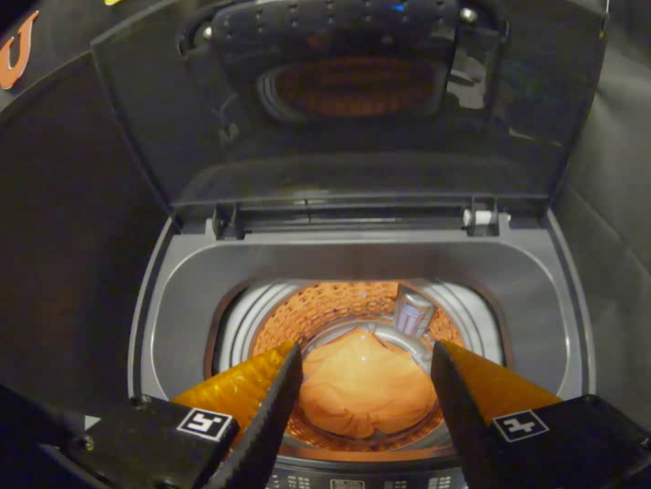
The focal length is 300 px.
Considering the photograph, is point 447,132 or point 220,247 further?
point 220,247

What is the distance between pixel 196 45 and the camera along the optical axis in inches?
5.44

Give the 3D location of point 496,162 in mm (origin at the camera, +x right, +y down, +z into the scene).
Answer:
(135, -76, 200)

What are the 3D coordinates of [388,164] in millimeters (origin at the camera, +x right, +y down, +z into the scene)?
(48, -72, 218)

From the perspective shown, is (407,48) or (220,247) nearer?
(407,48)

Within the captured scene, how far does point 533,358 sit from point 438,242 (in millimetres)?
142

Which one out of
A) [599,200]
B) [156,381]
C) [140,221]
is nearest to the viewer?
[156,381]

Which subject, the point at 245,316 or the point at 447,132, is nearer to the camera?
the point at 447,132

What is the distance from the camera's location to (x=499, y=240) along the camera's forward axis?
0.214m

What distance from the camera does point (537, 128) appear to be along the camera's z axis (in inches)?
6.64

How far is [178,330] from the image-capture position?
251mm

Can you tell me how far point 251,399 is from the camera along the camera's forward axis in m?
0.094

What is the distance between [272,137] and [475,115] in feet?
0.499

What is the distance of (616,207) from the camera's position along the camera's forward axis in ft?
1.140

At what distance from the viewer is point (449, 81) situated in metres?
0.154

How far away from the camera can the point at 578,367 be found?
134 mm

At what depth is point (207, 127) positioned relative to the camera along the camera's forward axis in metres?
0.201

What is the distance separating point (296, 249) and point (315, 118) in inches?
5.00

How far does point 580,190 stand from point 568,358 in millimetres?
515

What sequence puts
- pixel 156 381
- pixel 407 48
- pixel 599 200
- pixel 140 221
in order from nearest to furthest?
pixel 407 48 < pixel 156 381 < pixel 140 221 < pixel 599 200

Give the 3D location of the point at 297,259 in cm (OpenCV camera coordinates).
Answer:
(-2.6, 1.6, 27.0)

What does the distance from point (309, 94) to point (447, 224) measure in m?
0.165

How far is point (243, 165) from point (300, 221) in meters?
0.077
